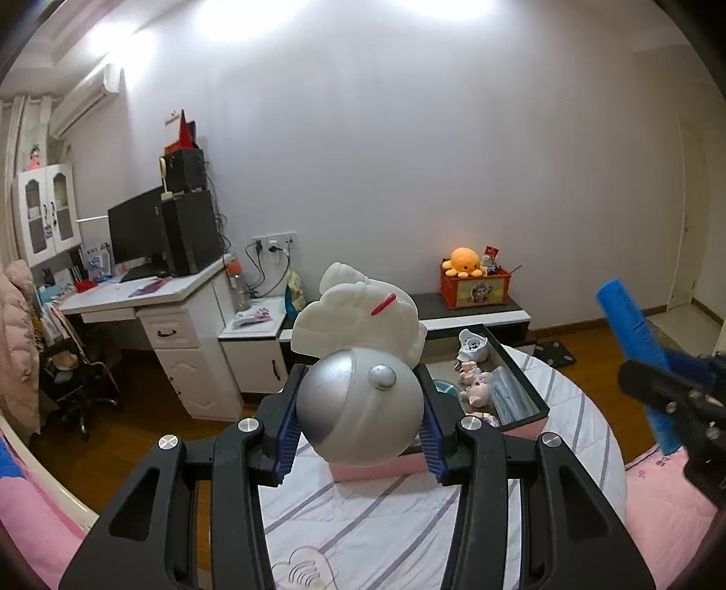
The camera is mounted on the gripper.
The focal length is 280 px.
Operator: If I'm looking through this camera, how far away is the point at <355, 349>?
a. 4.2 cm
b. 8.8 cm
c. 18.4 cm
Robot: b.
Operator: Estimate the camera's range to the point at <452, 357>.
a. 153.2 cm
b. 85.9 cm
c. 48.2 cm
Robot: c.
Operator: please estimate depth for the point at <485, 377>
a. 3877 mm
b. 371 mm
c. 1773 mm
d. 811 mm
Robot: b.
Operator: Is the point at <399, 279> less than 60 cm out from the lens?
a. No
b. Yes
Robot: a.
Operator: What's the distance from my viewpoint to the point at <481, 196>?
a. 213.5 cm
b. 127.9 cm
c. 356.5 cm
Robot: b.
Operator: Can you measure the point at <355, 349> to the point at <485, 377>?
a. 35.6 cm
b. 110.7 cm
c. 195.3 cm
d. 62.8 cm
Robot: a.
